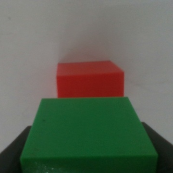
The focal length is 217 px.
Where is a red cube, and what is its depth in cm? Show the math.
Position in the image: (90, 78)
Edges: (56, 79), (124, 78)
Apparent size = √((124 − 56)² + (79 − 78)²) = 68 px
Physical size ≈ 5.3 cm
Distance = focal length × physical size ÷ apparent size = 217 × 5.3 ÷ 68 = 16.9 cm
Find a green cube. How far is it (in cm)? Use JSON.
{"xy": [88, 134], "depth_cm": 9.0}
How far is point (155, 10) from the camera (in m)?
0.200
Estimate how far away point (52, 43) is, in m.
0.196
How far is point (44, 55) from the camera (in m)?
0.198
